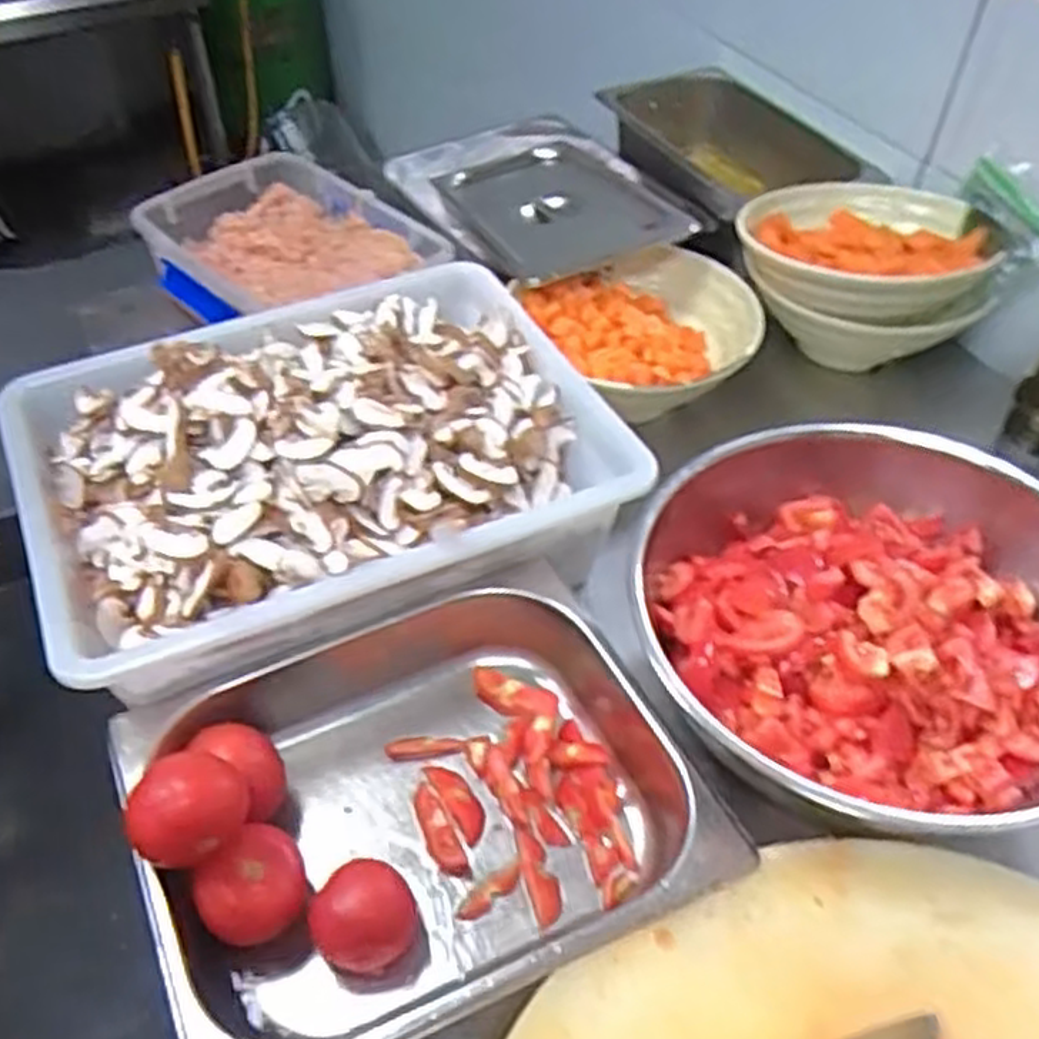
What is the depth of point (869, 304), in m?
0.842
